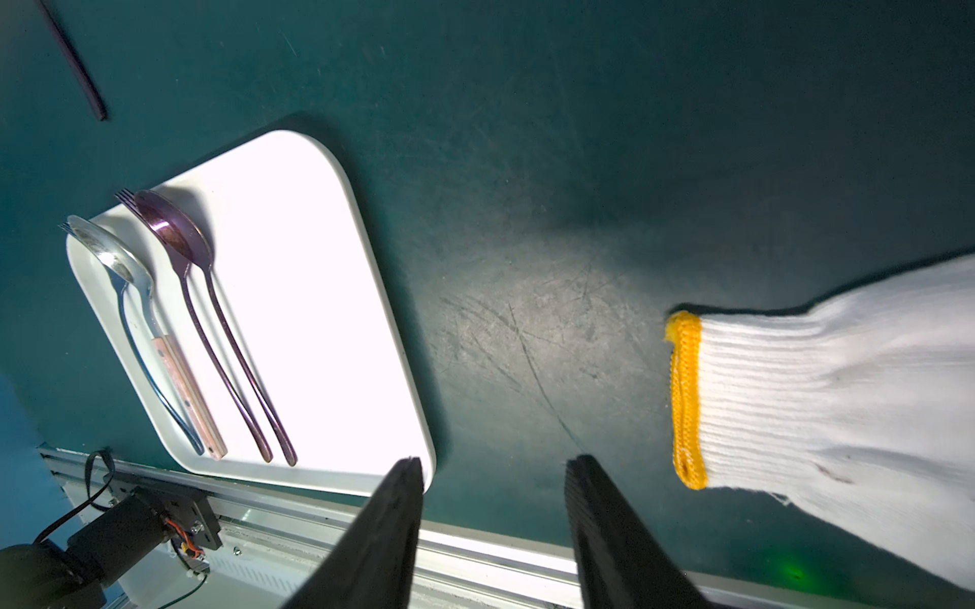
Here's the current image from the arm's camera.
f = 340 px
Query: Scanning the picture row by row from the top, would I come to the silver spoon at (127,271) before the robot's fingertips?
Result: Yes
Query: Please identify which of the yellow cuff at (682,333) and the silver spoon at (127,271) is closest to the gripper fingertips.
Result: The yellow cuff
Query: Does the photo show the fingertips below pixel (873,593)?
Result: No
